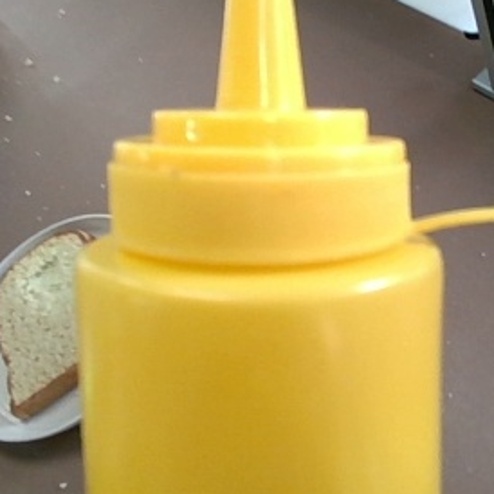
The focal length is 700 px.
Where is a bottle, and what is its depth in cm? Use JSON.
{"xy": [262, 285], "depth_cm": 7.8}
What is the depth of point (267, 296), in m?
0.08
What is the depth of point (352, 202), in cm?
8.2
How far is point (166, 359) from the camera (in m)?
0.08
